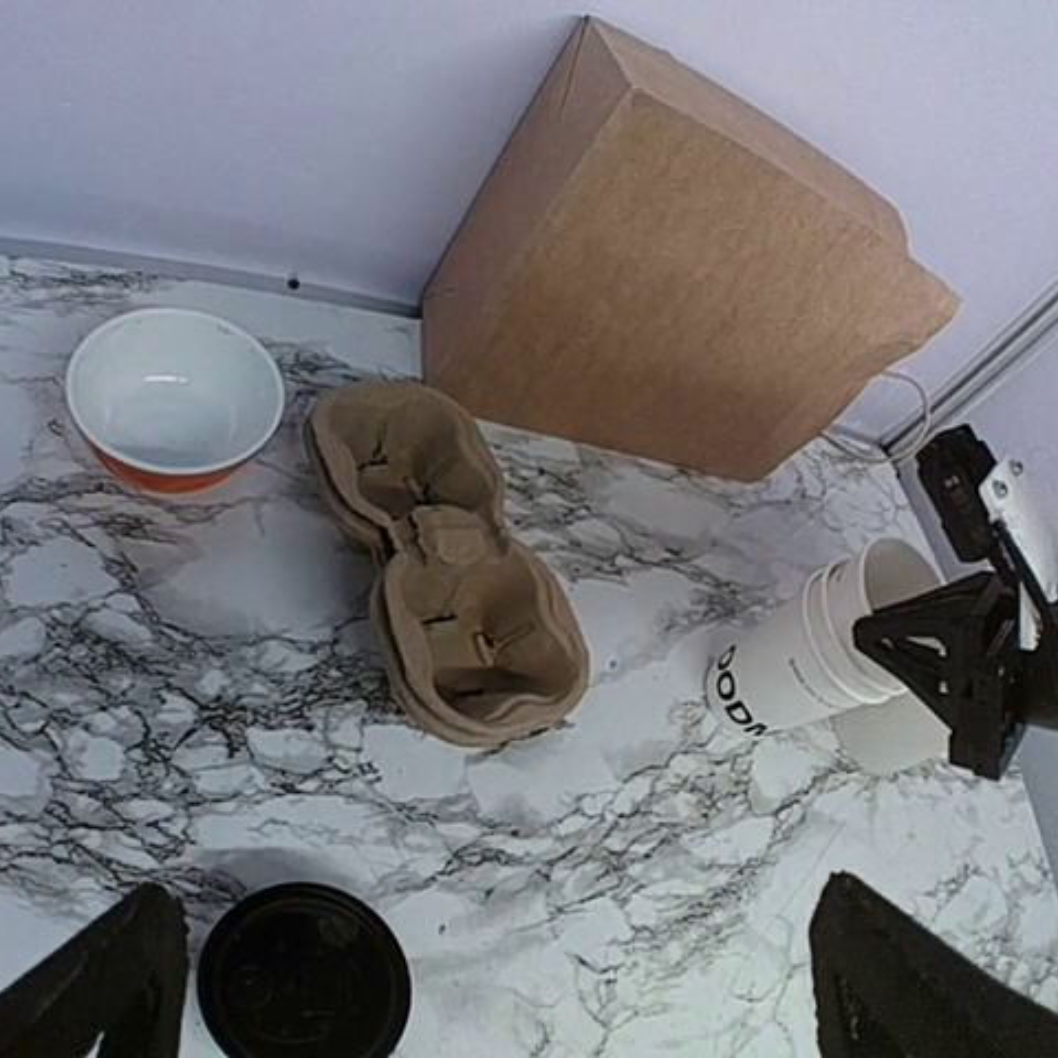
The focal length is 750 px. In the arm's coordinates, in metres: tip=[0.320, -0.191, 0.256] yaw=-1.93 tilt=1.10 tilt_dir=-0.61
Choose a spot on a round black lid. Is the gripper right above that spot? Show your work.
Round black lid: at (303, 970)
Where the gripper would land: (249, 964)
Gap right in the picture ≈ 0.024 m
Gap up in the picture ≈ -0.001 m
Picture right, in the arm's axes = (cos(yaw), sin(yaw)) = (cos(-1.93), sin(-1.93)) = (-0.352, -0.936)
Picture up, in the arm's axes = (-sin(yaw), cos(yaw)) = (0.936, -0.352)
Move = gap right × picture right + gap up × picture up = 0.024 × (-0.352, -0.936) + (-0.001) × (0.936, -0.352) = (-0.009, -0.022) m
Target = tip + move = (0.320, -0.191) + (-0.009, -0.022) = (0.311, -0.213) m
Distance to move = √((-0.009)² + (-0.022)²) = 0.024 m
Lined up (within 0.02 m)? 0.024 ≥ 0.02, so no
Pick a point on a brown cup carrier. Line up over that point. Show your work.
Brown cup carrier: at (483, 651)
Where the gripper would land: (249, 964)
Gap right in the picture ≈ 0.108 m
Gap up in the picture ≈ 0.173 m
Picture right, in the arm's axes = (cos(yaw), sin(yaw)) = (cos(-1.93), sin(-1.93)) = (-0.352, -0.936)
Picture up, in the arm's axes = (-sin(yaw), cos(yaw)) = (0.936, -0.352)
Move = gap right × picture right + gap up × picture up = 0.108 × (-0.352, -0.936) + 0.173 × (0.936, -0.352) = (0.124, -0.162) m
Target = tip + move = (0.320, -0.191) + (0.124, -0.162) = (0.444, -0.353) m
Distance to move = √(0.124² + (-0.162)²) = 0.204 m
Lined up to begin with (within 0.02 m)? 0.204 ≥ 0.02, so no
